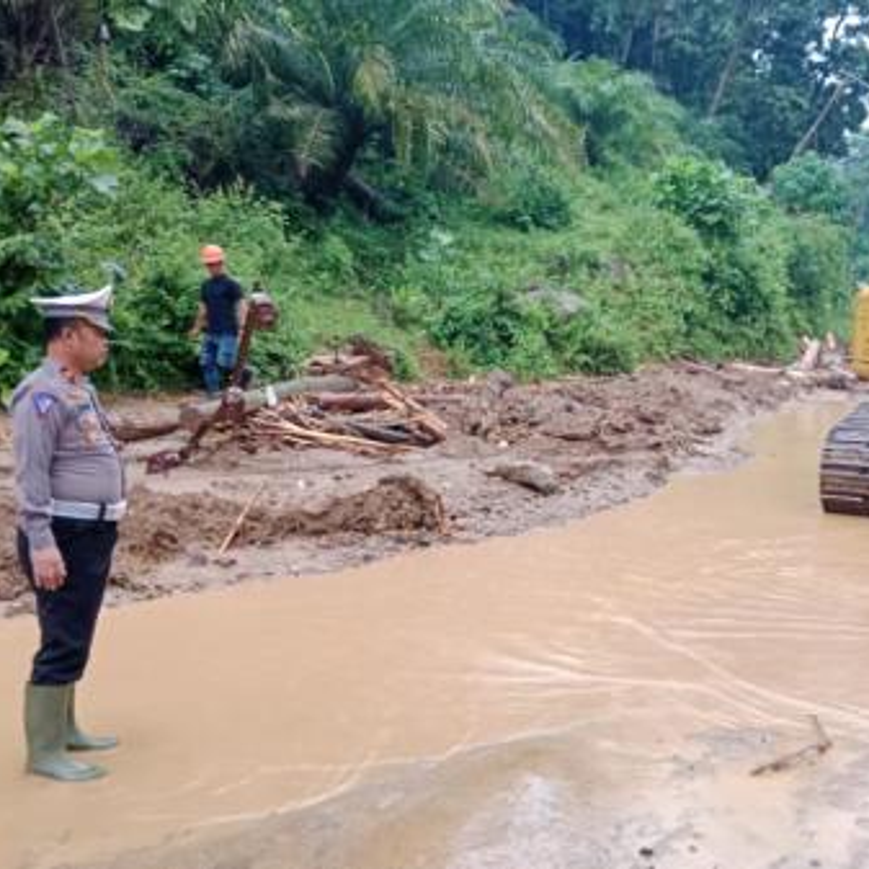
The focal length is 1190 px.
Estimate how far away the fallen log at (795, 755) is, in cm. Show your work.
Endpoints: (753, 776), (818, 717)
Physical size ≈ 34.2 cm
Apparent size = √((818 − 753)² + (776 − 717)²) = 88 px
Distance = focal length × physical size ÷ apparent size = 1190 × 34.2 ÷ 88 = 462.5 cm
